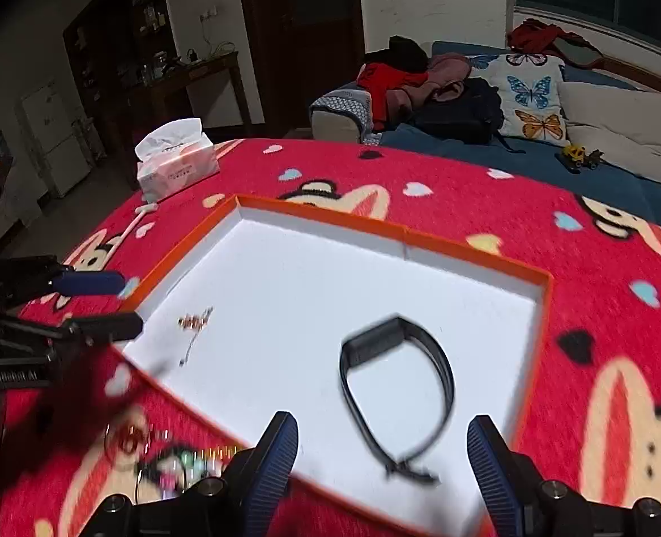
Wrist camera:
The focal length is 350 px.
For the log: distance between the spot at x=292, y=48 and the spot at x=280, y=258 (meters)? Answer: 2.372 m.
Say the depth of the spot at x=292, y=48. In meters, please. Answer: 2.091 m.
When you look at this picture and think about how far things are from the camera, which would you say is nearer, the spot at x=280, y=258 or the spot at x=363, y=91? Answer: The spot at x=280, y=258.
What distance separates the spot at x=500, y=428 from the camera (meters)? Answer: 0.168 m.
